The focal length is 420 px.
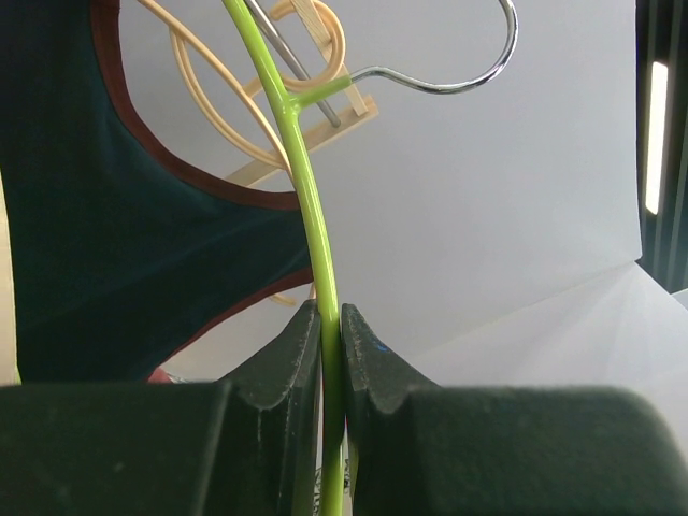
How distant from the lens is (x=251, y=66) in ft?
1.733

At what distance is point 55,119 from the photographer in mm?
293

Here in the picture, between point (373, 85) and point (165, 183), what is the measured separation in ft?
1.124

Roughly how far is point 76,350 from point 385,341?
0.673m

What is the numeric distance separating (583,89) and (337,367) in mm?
682

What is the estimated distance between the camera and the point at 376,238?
0.746 metres

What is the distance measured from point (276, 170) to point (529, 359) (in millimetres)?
680

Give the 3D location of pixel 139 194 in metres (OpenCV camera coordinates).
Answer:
(-0.155, -0.054, 0.332)

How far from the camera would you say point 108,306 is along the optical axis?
37.3 centimetres

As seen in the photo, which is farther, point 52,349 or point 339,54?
point 52,349

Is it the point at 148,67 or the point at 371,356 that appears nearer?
the point at 371,356

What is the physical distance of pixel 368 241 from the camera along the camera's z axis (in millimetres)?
747

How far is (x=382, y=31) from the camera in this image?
521mm

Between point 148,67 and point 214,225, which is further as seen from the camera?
point 148,67

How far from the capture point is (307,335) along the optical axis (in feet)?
0.359

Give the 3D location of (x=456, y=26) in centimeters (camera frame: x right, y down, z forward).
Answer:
(15.4, -30.0, 53.2)

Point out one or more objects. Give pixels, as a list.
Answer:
- green hanger (313, 226)

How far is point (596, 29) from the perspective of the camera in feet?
1.853
